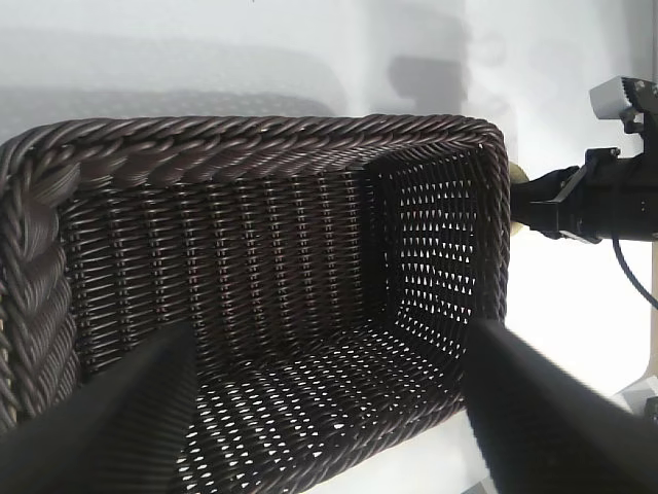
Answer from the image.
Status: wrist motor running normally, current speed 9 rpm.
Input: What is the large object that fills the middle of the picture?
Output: A dark brown woven basket
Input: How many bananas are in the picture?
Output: None
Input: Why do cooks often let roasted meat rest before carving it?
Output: Resting helps the meat hold on to its juices when it is cut.
Input: Which one is farther, camera-wise: the point at (252, 431) or the basket at (267, 278)?
Output: basket at (267, 278)
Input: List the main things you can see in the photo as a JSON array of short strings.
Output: ["dark brown woven basket", "black robot gripper", "tan rounded object", "white surface"]
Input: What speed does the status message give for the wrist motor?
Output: The wrist motor is running at 9 rpm.
